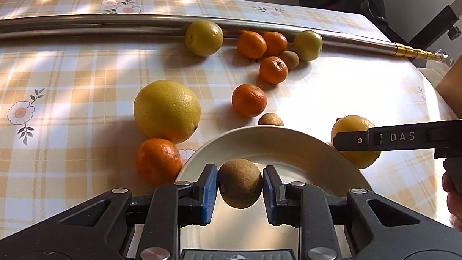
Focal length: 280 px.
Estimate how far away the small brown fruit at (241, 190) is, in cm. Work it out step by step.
Actual size ≈ 2.6 cm
Endpoints: (235, 159), (245, 207)
Size in the image = √((245 - 235)² + (207 - 159)²) = 49 px
Depth = focal length · actual size / size in the image = 280 · 2.6 / 49 = 14.9 cm
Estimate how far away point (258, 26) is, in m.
0.40
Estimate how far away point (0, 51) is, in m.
0.26
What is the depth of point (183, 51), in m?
0.36
